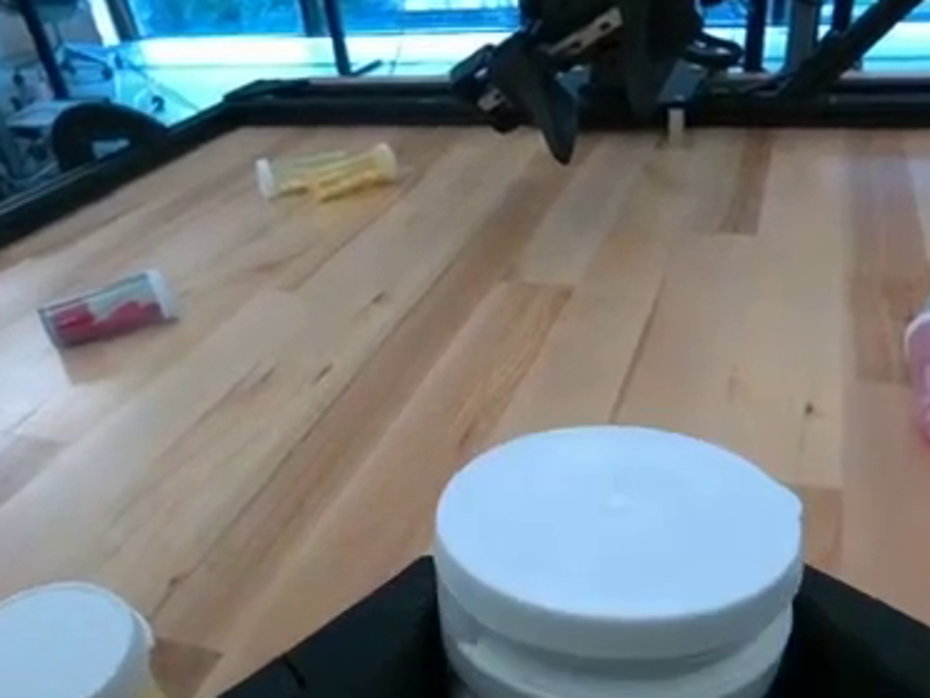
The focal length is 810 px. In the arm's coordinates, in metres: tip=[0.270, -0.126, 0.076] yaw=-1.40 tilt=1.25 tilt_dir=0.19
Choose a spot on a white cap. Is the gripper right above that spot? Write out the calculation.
White cap: pixel (621, 616)
Going straight down, the gripper lands at: (600, 591)
Gap right in the picture ≈ 0.001 m
Gap up in the picture ≈ -0.026 m
Picture right, in the arm's axes = (cos(yaw), sin(yaw)) = (cos(-1.40), sin(-1.40)) = (0.170, -0.985)
Picture up, in the arm's axes = (-sin(yaw), cos(yaw)) = (0.985, 0.170)
Move = gap right × picture right + gap up × picture up = 0.001 × (0.170, -0.985) + (-0.026) × (0.985, 0.170) = (-0.025, -0.005) m
New position = tip + move = (0.270, -0.126) + (-0.025, -0.005) = (0.245, -0.131) m
Length of the move = √((-0.025)² + (-0.005)²) = 0.025 m
Lined up (within 0.02 m)? 0.025 ≥ 0.02, so no
